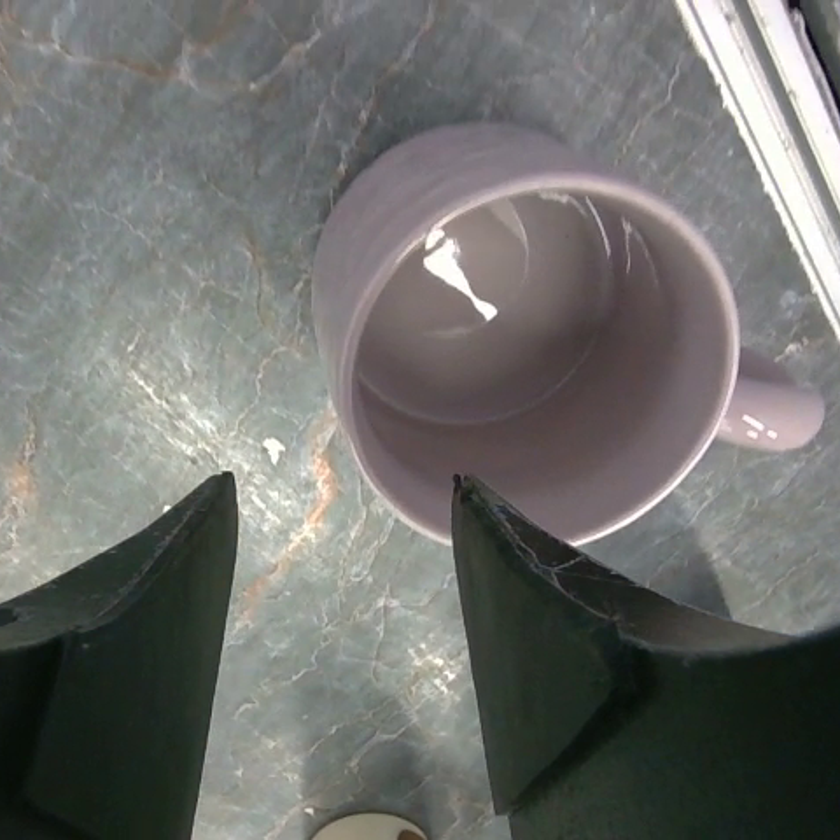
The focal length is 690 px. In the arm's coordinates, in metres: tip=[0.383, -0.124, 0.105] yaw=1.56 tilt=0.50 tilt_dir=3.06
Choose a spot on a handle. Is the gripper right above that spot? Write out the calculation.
Handle: pixel (774, 415)
Going straight down, the gripper lands at: (335, 364)
Error right in the picture: about 0.107 m
Error up in the picture: about 0.010 m (as if seen from straight overhead; perspective puts the point's pixel below the landing spot)
Picture right, in the arm's axes = (cos(yaw), sin(yaw)) = (cos(1.56), sin(1.56)) = (0.011, 1.000)
Picture up, in the arm's axes = (-sin(yaw), cos(yaw)) = (-1.000, 0.011)
Move = error right * picture right + error up * picture up = 0.107 * (0.011, 1.000) + 0.010 * (-1.000, 0.011) = (-0.009, 0.107) m
Goal = tip + move = (0.383, -0.124) + (-0.009, 0.107) = (0.374, -0.017) m
Distance to move = sqrt((-0.009)^2 + 0.107^2) = 0.107 m
Lined up (within 0.02 m)? 0.107 >= 0.02, so no
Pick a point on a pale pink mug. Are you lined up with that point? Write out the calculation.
Pale pink mug: pixel (524, 315)
Going straight down, the gripper lands at: (335, 364)
Error right in the picture: about 0.065 m
Error up in the picture: about 0.017 m
Picture right, in the arm's axes = (cos(yaw), sin(yaw)) = (cos(1.56), sin(1.56)) = (0.011, 1.000)
Picture up, in the arm's axes = (-sin(yaw), cos(yaw)) = (-1.000, 0.011)
Move = error right * picture right + error up * picture up = 0.065 * (0.011, 1.000) + 0.017 * (-1.000, 0.011) = (-0.016, 0.065) m
Goal = tip + move = (0.383, -0.124) + (-0.016, 0.065) = (0.367, -0.059) m
Distance to move = sqrt((-0.016)^2 + 0.065^2) = 0.067 m
Lined up (within 0.02 m)? 0.067 >= 0.02, so no
